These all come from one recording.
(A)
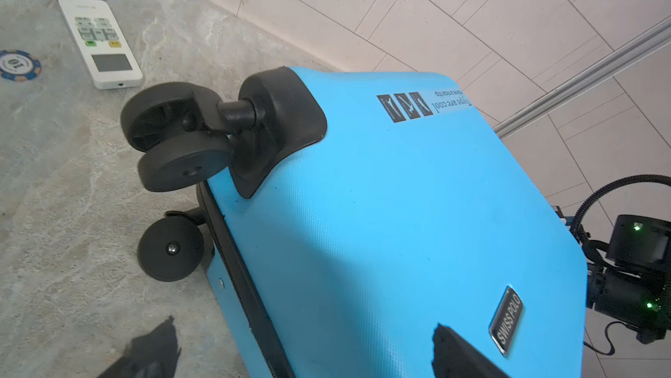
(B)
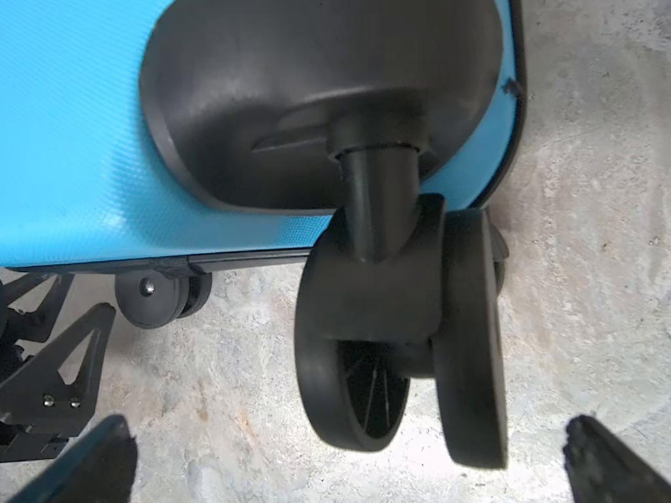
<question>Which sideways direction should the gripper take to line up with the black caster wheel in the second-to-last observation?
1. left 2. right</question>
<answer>1. left</answer>
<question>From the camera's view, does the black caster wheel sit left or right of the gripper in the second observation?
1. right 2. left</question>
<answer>1. right</answer>
